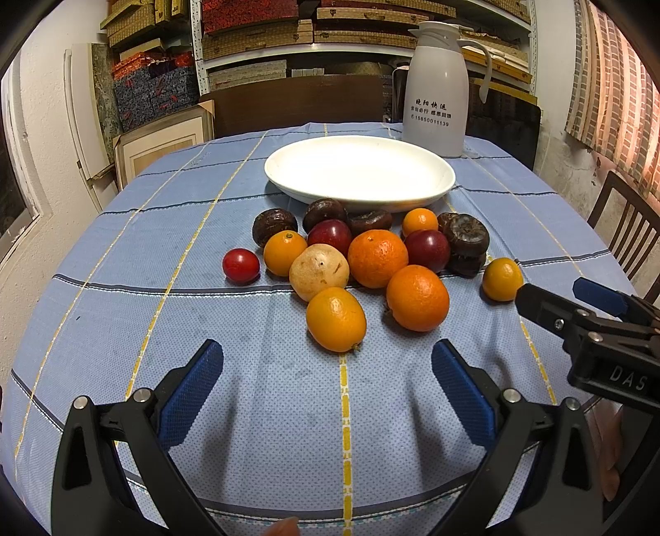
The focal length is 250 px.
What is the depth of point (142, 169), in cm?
102.2
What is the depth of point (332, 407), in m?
0.135
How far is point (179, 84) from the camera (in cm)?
89.9
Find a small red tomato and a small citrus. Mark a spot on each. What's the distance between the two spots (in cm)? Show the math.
Small red tomato: at (241, 266), depth ≈ 19.4 cm
Small citrus: at (335, 317), depth ≈ 14.6 cm
Gap across the image ≈ 7.8 cm
Depth gap = 19.4 - 14.6 = 4.8 cm
Distance = sqrt(gap across the image^2 + depth gap^2) = sqrt(7.8^2 + 4.8^2) = 9.2 cm
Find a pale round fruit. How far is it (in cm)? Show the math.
Position in the image: (319, 269)
Edge pixels: (289, 281), (345, 259)
Span in pixels = sqrt((345 - 289)^2 + (281 - 259)^2) = 60 px
True span ≈ 4.2 cm
Distance = focal length * true span / span in pixels = 250 * 4.2 / 60 = 17.5 cm
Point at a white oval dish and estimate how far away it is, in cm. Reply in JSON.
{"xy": [363, 172], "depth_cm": 36.0}
